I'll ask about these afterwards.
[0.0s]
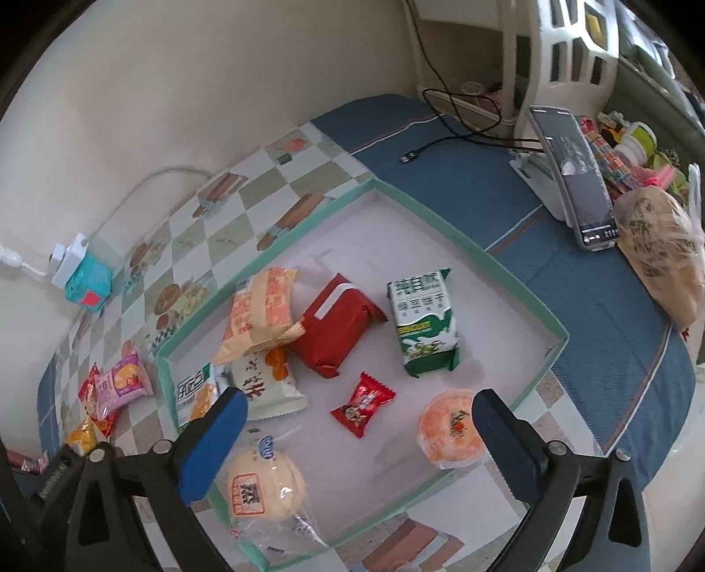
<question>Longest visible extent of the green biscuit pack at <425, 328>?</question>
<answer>approximately 6.9 centimeters</answer>
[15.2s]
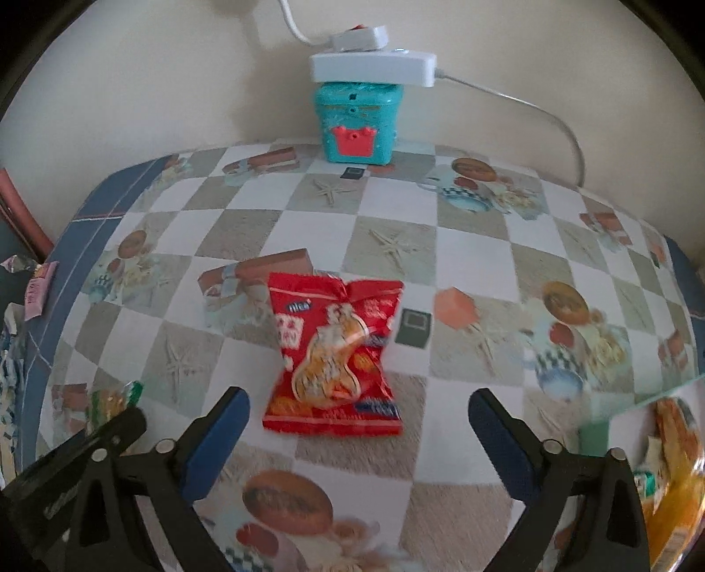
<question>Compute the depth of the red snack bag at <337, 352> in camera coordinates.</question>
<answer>approximately 11.8 centimeters</answer>
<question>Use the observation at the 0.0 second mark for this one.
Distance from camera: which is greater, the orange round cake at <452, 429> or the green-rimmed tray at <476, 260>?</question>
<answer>the green-rimmed tray</answer>
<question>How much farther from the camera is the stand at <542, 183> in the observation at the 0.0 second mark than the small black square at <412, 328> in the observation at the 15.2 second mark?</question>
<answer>7.1 centimeters</answer>
